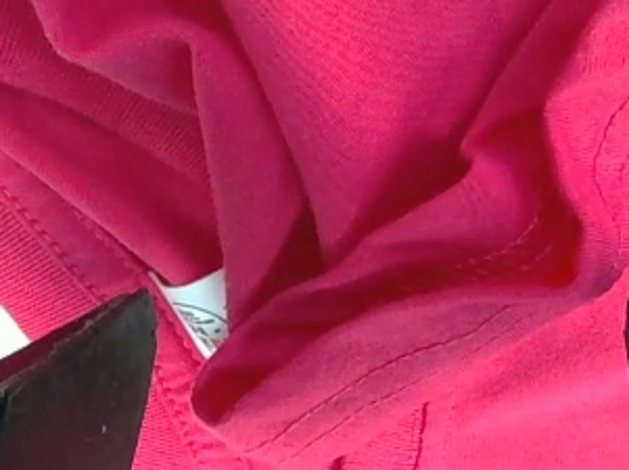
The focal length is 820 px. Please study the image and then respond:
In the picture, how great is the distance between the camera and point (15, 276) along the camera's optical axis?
0.166 metres

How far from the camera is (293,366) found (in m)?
0.148

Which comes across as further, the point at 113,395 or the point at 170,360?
the point at 170,360

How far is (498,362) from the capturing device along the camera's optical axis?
0.562ft

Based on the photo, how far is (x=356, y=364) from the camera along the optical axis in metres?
0.146

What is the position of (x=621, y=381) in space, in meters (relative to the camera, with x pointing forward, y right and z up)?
(0.174, 0.067, -0.032)

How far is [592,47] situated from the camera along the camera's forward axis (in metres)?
0.123

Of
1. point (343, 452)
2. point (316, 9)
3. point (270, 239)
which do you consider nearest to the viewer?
point (316, 9)

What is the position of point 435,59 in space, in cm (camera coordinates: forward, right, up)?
(13.0, 2.0, 2.8)

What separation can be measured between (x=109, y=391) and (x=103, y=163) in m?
0.044

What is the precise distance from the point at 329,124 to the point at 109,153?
4.3cm

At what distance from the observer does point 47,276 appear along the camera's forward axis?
0.166 m

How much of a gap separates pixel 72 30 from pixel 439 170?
0.062 meters

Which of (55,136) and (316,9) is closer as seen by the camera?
(316,9)

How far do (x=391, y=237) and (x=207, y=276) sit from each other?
0.136ft

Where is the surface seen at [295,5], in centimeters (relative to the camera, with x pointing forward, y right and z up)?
(12.1, -0.3, 3.4)

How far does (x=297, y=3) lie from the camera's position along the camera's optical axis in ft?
0.397

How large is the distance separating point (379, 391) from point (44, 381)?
6.5 centimetres

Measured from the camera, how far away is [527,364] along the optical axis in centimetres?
17.3

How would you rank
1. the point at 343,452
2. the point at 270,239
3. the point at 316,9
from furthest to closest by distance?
1. the point at 343,452
2. the point at 270,239
3. the point at 316,9

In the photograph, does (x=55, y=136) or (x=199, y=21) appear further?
(x=55, y=136)

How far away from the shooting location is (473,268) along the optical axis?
0.135 metres
